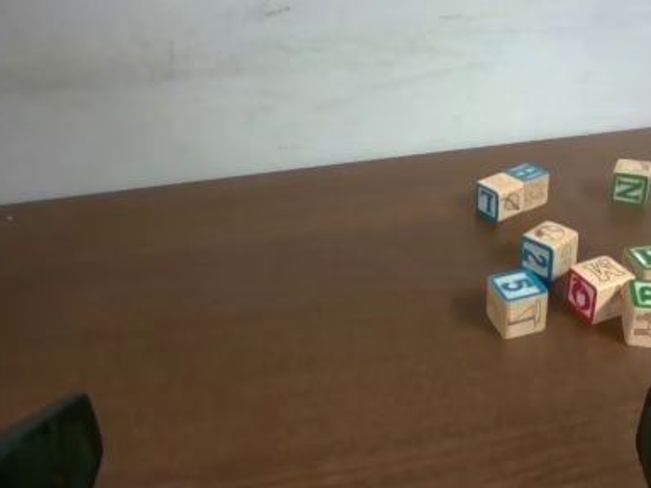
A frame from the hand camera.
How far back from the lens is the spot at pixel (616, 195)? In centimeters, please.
About 48 centimeters
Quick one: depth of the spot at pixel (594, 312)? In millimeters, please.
About 346 millimeters
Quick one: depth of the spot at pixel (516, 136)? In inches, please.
About 25 inches
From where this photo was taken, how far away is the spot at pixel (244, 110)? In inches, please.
About 24 inches
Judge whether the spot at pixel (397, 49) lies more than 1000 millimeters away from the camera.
No
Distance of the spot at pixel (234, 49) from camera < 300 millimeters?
No
